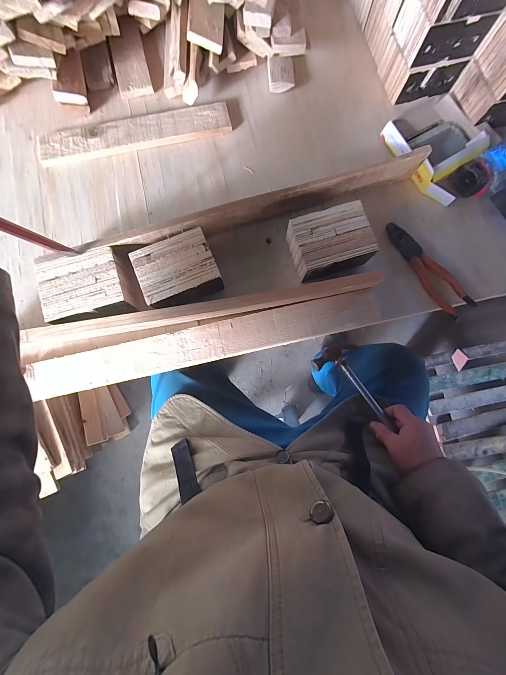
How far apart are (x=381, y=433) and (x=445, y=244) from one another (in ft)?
1.16

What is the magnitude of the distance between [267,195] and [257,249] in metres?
0.09

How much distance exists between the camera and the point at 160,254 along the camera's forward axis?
0.43 m

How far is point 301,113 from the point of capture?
1.795 ft

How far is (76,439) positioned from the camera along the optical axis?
925 mm

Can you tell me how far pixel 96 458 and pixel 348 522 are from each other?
1.05 m

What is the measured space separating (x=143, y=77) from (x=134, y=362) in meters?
0.56

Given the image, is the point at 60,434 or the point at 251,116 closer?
the point at 251,116

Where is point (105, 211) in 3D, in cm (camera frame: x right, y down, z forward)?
(-27.2, -23.2, 50.8)

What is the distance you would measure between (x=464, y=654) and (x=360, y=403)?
36.2 cm

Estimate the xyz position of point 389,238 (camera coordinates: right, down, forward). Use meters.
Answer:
(0.244, -0.176, 0.492)

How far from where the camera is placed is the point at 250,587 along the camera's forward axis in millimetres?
176

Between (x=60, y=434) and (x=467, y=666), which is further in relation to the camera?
(x=60, y=434)

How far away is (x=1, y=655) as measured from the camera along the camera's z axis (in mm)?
163

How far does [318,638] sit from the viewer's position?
162 mm

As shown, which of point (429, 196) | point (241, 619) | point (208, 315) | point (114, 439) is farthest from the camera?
point (114, 439)

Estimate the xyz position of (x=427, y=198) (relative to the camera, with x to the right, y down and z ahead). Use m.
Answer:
(0.330, -0.262, 0.522)

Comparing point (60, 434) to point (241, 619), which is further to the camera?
point (60, 434)

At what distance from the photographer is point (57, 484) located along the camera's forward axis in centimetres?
88.0

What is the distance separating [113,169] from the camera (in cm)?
52.2

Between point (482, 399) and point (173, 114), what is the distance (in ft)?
4.01

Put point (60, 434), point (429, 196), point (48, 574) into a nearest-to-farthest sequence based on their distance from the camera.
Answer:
point (48, 574) → point (429, 196) → point (60, 434)

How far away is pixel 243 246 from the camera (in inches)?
19.42
